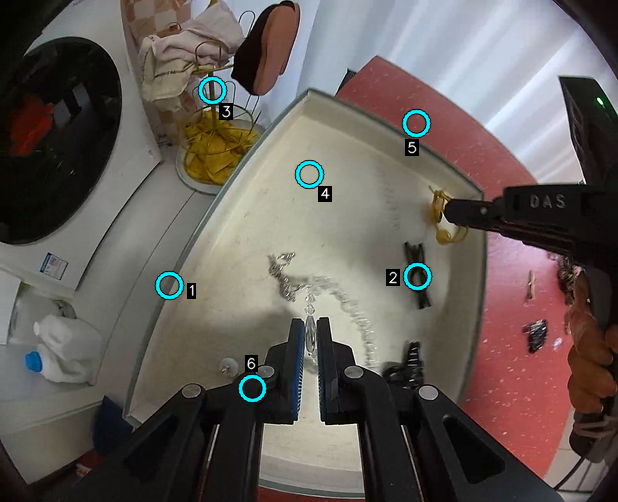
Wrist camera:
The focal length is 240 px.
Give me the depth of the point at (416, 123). Roughly 10.2 inches.
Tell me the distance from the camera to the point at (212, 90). Roughly 19.9 inches from the viewpoint.
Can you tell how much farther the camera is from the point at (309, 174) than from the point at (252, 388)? That's about 4.8 inches.
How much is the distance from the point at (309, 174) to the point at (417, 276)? Estimated: 4.8 inches.
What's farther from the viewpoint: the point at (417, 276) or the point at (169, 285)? The point at (417, 276).
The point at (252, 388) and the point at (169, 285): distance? I get 3.1 inches.
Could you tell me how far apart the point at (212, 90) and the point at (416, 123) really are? ~22.8 inches
